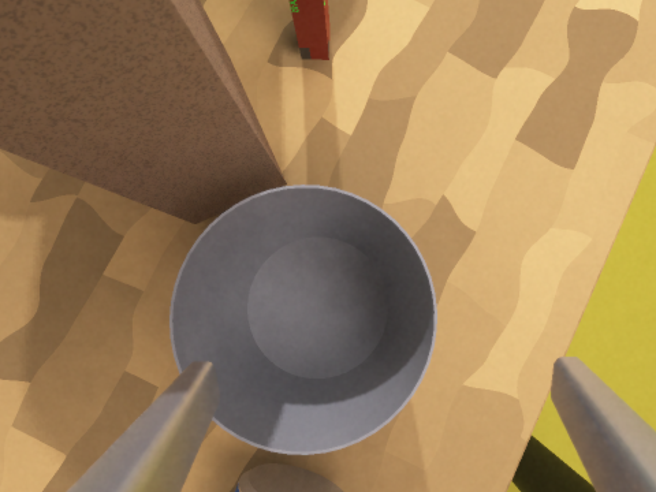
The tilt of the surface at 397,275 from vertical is 12 deg.
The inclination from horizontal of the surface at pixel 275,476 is 90 deg.
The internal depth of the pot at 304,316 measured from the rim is 9 cm.
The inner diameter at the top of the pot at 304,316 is 12 cm.
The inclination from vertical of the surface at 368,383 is 11 deg.
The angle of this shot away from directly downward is 5 deg.
